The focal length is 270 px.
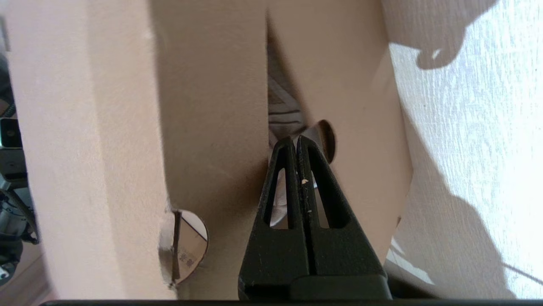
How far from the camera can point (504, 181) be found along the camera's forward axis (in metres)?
0.242

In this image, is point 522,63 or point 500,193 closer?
point 522,63

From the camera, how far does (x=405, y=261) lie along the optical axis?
0.461 metres

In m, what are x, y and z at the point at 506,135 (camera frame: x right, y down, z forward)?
(0.183, -0.014, 0.211)

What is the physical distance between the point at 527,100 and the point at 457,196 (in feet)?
0.427

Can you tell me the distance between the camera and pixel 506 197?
10.03 inches

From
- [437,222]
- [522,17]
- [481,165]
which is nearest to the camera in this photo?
[522,17]

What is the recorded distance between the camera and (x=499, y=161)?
0.231 meters

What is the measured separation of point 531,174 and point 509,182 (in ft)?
0.063

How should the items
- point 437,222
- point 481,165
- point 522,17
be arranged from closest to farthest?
point 522,17 → point 481,165 → point 437,222

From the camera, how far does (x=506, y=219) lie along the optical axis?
0.898ft

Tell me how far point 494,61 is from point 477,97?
2.9cm

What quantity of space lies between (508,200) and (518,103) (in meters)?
0.115

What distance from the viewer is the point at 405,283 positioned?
52.3 centimetres

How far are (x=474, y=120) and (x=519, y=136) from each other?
0.105 ft

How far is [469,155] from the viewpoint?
0.794 ft

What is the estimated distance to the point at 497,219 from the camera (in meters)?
0.282

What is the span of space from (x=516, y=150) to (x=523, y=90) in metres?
0.058

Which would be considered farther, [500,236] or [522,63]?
[500,236]

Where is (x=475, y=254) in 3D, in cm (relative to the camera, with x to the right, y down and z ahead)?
(25.9, 12.9, 34.4)

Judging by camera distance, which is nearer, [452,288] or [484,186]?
[484,186]

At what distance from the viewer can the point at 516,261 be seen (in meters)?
0.314

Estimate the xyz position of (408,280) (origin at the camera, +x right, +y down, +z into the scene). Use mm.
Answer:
(254, 236, 504)
